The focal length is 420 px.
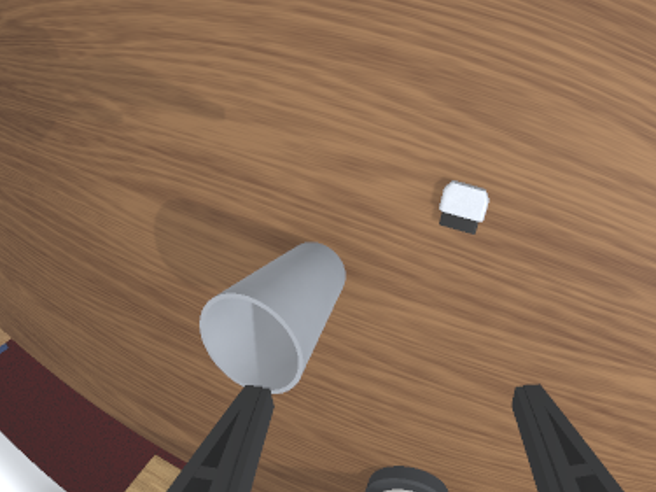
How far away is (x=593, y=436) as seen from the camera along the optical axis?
299 mm

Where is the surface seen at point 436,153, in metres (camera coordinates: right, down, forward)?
(0.070, -0.062, 0.267)

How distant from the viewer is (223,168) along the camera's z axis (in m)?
0.333

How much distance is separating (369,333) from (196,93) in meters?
0.241

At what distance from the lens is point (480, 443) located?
34.5cm

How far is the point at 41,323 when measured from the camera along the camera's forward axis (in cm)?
56.8

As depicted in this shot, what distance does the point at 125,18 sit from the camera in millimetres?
318

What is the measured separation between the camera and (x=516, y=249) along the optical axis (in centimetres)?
27.0

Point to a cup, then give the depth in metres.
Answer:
[258,335], 0.292 metres

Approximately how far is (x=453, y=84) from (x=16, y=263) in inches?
25.57

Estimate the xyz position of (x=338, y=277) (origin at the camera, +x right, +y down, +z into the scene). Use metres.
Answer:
(0.008, 0.023, 0.308)

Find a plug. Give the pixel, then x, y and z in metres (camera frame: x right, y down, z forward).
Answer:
[462,207], at (0.087, -0.025, 0.264)

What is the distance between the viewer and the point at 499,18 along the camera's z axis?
0.220m

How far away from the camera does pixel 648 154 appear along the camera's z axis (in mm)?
212

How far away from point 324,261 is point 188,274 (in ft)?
0.524
